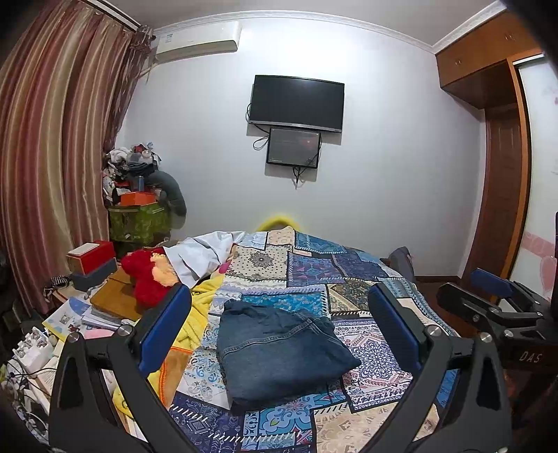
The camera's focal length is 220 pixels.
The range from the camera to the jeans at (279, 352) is 36.6cm.
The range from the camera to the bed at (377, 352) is 40.2cm.
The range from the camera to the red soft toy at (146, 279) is 59.1cm.
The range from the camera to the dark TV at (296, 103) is 151.5cm.
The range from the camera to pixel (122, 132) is 164.2cm.
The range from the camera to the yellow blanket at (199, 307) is 53.8cm.
